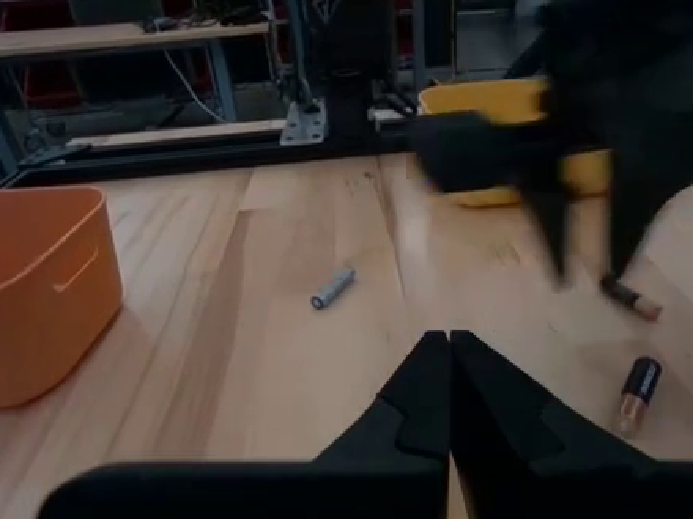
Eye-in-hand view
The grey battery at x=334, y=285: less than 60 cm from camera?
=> yes
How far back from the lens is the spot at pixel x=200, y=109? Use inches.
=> 126.8 in
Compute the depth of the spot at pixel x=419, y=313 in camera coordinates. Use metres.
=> 0.333 m
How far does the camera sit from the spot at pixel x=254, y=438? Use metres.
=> 0.262 m
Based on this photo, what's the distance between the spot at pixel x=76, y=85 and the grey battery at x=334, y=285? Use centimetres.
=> 339.6 cm
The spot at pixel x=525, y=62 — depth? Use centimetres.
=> 54.1 cm
